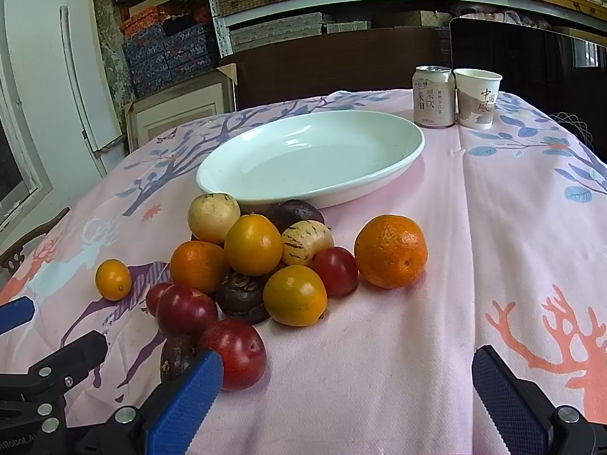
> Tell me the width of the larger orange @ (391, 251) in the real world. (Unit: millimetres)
46 mm
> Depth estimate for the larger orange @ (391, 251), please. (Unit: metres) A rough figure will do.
0.18 m
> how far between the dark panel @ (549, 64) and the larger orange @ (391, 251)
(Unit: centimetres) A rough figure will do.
119 cm
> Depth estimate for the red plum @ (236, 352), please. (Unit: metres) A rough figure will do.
0.14 m
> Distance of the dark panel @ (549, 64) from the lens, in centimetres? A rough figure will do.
79 cm
